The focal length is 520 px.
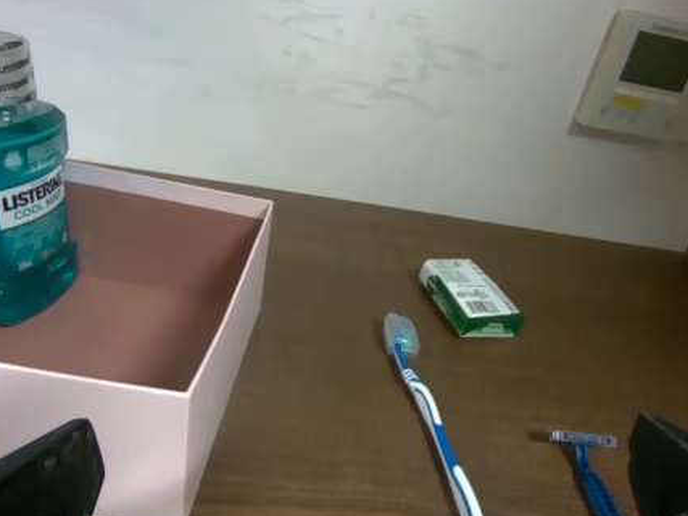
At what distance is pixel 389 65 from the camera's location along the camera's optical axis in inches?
22.03

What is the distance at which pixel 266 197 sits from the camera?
597 mm

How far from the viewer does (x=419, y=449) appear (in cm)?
31.9

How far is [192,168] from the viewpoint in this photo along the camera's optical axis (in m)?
0.605

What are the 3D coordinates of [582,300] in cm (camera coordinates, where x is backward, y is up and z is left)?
(-53.2, -4.4, -24.5)

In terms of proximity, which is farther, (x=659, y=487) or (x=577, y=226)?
(x=577, y=226)

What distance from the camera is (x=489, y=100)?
1.921 feet

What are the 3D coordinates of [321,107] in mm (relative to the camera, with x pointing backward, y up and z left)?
(-579, 167, 25)

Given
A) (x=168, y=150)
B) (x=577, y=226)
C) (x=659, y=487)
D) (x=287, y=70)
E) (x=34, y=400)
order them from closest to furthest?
(x=659, y=487) → (x=34, y=400) → (x=287, y=70) → (x=168, y=150) → (x=577, y=226)

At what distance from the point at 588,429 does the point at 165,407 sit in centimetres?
29.3

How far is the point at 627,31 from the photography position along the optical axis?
55.2cm

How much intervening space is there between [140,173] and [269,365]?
340 mm

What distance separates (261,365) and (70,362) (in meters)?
0.119

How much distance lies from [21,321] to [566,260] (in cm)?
54.3

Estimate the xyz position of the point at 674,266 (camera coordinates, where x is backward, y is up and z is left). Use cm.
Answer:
(-66.2, -1.1, -42.5)

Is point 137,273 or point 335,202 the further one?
point 335,202

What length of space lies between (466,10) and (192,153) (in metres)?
0.335

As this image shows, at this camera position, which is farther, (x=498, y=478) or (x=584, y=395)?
(x=584, y=395)

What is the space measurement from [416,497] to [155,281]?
0.247 metres

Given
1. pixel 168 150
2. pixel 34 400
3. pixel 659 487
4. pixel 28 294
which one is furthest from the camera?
pixel 168 150

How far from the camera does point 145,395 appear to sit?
0.208 meters

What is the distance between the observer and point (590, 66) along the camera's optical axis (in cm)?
57.4

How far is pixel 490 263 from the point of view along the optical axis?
560 millimetres
